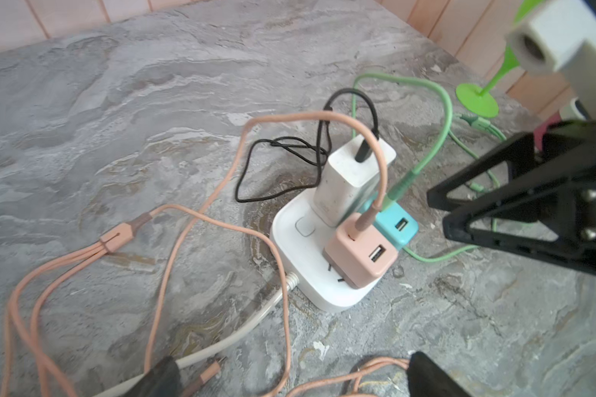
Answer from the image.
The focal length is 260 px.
Q: Would packing the plug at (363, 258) away shrink the tally of items right of the gripper in the camera's view?
A: Yes.
Q: Which way, right or left, would I slide the gripper in a photo edit to move it toward the plug?
A: Right.
